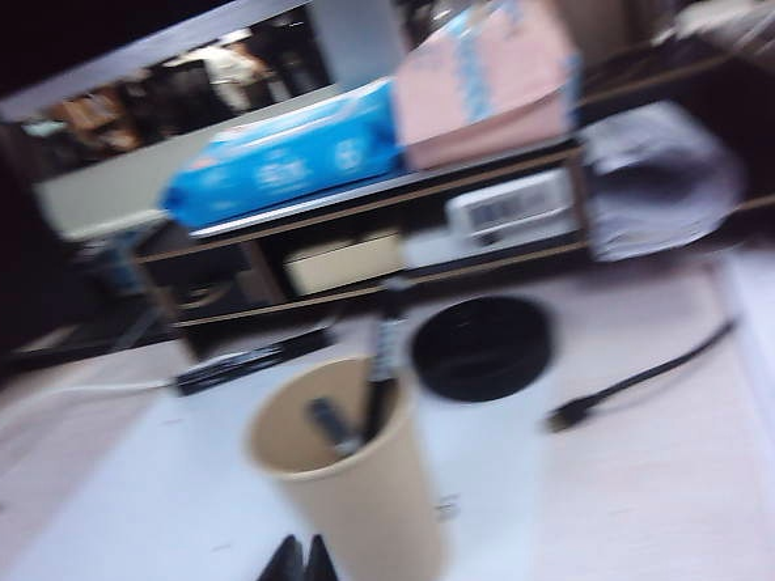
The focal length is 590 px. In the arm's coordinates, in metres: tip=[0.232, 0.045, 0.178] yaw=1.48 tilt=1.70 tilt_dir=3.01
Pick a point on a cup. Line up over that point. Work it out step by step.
Cup: at (369, 503)
Where the gripper would land: below the picture
Gap right in the picture ≈ -0.018 m
Gap up in the picture ≈ 0.101 m
Picture right, in the arm's axes = (cos(yaw), sin(yaw)) = (cos(1.48), sin(1.48)) = (0.091, 0.996)
Picture up, in the arm's axes = (-sin(yaw), cos(yaw)) = (-0.996, 0.091)
Move = gap right * picture right + gap up * picture up = -0.018 * (0.091, 0.996) + 0.101 * (-0.996, 0.091) = (-0.102, -0.009) m
Target = tip + move = (0.232, 0.045) + (-0.102, -0.009) = (0.130, 0.036) m
Length of the move = sqrt((-0.102)^2 + (-0.009)^2) = 0.102 m
Lined up before moving (within 0.02 m)? 0.102 >= 0.02, so no
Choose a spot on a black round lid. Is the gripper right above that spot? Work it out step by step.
Black round lid: at (482, 347)
Where the gripper would land: below the picture
Gap right in the picture ≈ 0.042 m
Gap up in the picture ≈ 0.290 m
Picture right, in the arm's axes = (cos(yaw), sin(yaw)) = (cos(1.48), sin(1.48)) = (0.091, 0.996)
Picture up, in the arm's axes = (-sin(yaw), cos(yaw)) = (-0.996, 0.091)
Move = gap right * picture right + gap up * picture up = 0.042 * (0.091, 0.996) + 0.290 * (-0.996, 0.091) = (-0.285, 0.068) m
Target = tip + move = (0.232, 0.045) + (-0.285, 0.068) = (-0.053, 0.113) m
Length of the move = sqrt((-0.285)^2 + 0.068^2) = 0.293 m
Lined up (within 0.02 m)? 0.293 >= 0.02, so no
